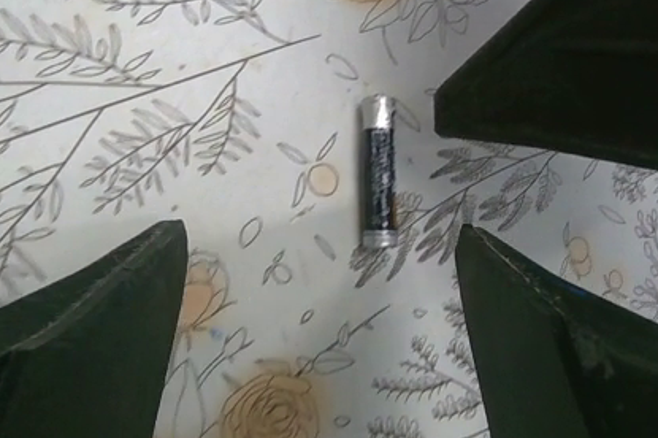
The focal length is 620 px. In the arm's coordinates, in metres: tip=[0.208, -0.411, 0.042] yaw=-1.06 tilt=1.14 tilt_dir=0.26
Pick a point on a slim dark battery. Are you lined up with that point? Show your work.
Slim dark battery: pixel (379, 232)
Spot straight below the gripper: (287, 246)
Error right in the image ≈ 0.026 m
Error up in the image ≈ 0.005 m
Image right, in the arm's axes = (cos(yaw), sin(yaw)) = (cos(-1.06), sin(-1.06)) = (0.489, -0.872)
Image up, in the arm's axes = (-sin(yaw), cos(yaw)) = (0.872, 0.489)
Move = error right * image right + error up * image up = 0.026 * (0.489, -0.872) + 0.005 * (0.872, 0.489) = (0.017, -0.020) m
Goal = tip + move = (0.208, -0.411) + (0.017, -0.020) = (0.225, -0.431) m
Length of the move = sqrt(0.017^2 + (-0.020)^2) = 0.026 m
Lined up (within 0.02 m)? 0.026 >= 0.02, so no
